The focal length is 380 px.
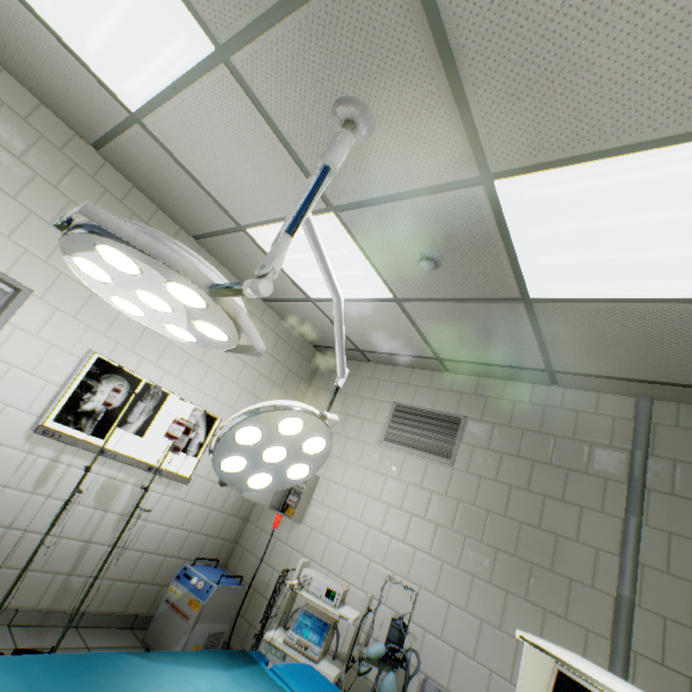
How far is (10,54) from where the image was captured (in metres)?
2.35

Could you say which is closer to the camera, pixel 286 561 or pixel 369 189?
pixel 369 189

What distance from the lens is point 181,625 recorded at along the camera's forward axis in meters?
3.11

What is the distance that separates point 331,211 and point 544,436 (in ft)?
8.37

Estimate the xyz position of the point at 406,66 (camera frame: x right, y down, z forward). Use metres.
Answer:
(0.25, -1.15, 1.54)

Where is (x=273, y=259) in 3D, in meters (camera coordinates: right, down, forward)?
(-0.18, -0.21, 0.92)

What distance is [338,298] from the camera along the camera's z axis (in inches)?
86.5

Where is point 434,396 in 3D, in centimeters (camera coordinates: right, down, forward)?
(93, 52, 402)

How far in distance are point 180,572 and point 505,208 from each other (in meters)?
3.81

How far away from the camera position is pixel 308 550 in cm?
386

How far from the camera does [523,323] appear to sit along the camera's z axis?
280cm

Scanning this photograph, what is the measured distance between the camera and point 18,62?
239 centimetres

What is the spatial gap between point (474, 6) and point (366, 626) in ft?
13.2

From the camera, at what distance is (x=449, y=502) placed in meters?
3.41

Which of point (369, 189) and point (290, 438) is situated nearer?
point (290, 438)

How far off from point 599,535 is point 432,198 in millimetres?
2616

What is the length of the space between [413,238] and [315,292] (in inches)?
55.7

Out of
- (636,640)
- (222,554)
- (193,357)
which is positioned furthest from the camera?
(222,554)

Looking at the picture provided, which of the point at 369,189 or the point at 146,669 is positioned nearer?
the point at 146,669

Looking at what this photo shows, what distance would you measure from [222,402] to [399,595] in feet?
7.96

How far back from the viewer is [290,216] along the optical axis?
1.42 m

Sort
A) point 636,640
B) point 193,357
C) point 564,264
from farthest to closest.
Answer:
1. point 193,357
2. point 636,640
3. point 564,264

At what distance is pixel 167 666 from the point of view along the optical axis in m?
1.49
